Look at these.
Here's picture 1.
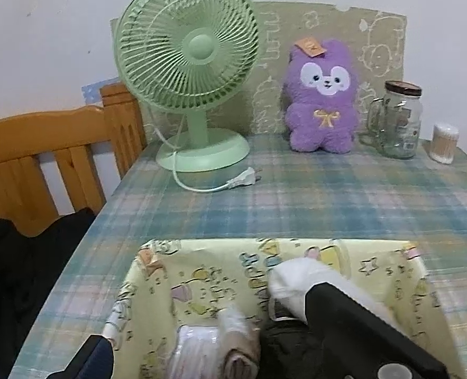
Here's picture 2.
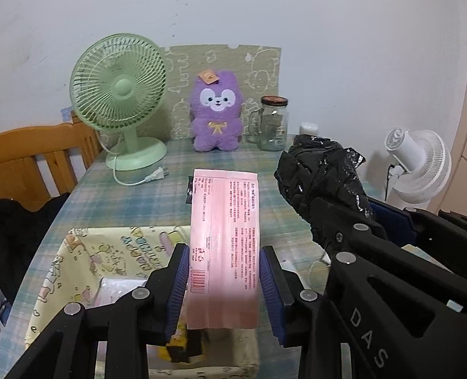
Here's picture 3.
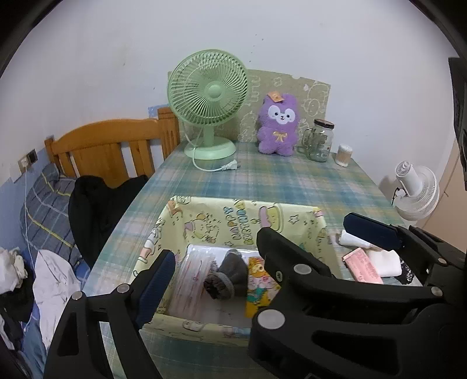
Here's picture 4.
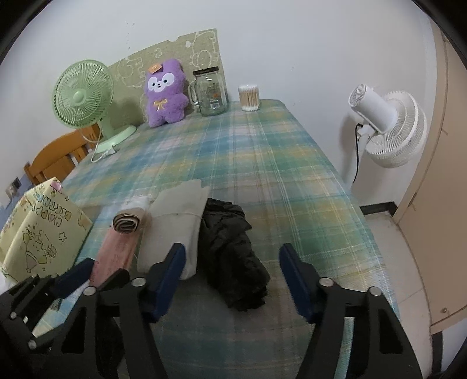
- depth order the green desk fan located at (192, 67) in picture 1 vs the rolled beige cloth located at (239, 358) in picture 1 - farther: The green desk fan
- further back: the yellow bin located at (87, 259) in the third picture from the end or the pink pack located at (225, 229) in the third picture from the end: The yellow bin
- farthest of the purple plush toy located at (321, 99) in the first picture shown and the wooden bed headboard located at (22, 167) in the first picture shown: The wooden bed headboard
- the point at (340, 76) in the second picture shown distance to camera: 63.9 cm
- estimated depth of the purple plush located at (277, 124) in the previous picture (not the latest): 52.5 cm
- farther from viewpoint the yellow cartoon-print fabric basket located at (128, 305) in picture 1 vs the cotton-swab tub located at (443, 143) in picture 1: The cotton-swab tub
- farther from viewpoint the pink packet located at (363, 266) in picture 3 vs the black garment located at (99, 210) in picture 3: The black garment
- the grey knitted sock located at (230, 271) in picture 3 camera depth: 20.3 cm
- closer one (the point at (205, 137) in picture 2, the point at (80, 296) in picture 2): The point at (80, 296) in picture 2
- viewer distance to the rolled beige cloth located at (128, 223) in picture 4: 13.9 cm
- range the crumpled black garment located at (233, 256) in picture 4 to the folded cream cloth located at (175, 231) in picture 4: 5.1 cm
